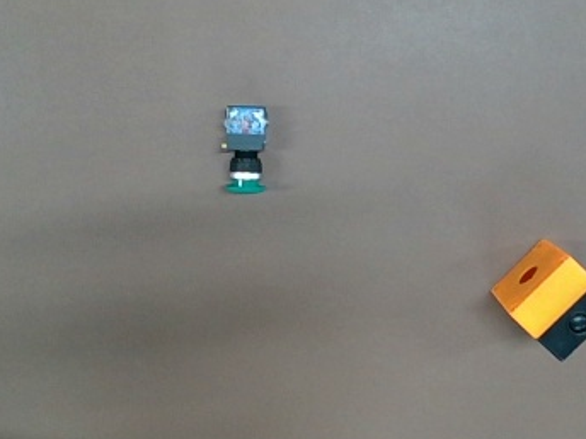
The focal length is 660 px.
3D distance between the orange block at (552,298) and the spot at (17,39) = 53.0cm
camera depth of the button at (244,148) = 58.9cm
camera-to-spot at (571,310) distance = 55.1cm
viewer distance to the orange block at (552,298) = 55.0cm
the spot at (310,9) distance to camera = 59.0cm
